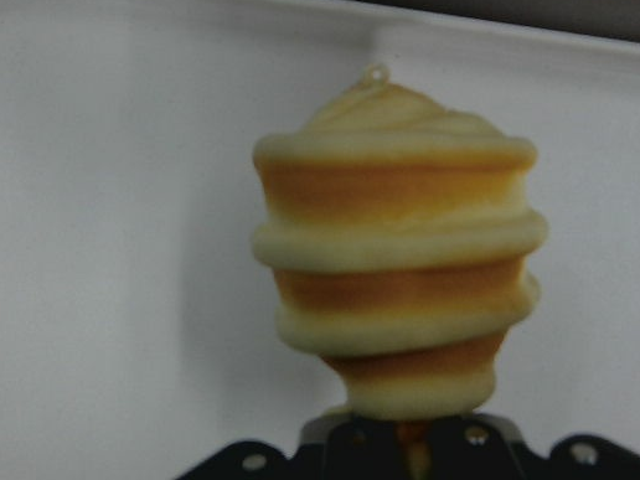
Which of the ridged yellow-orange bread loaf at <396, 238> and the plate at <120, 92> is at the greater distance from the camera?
plate
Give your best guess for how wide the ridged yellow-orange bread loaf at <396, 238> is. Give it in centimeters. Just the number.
6.1
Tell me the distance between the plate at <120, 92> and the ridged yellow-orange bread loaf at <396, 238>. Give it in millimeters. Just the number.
116
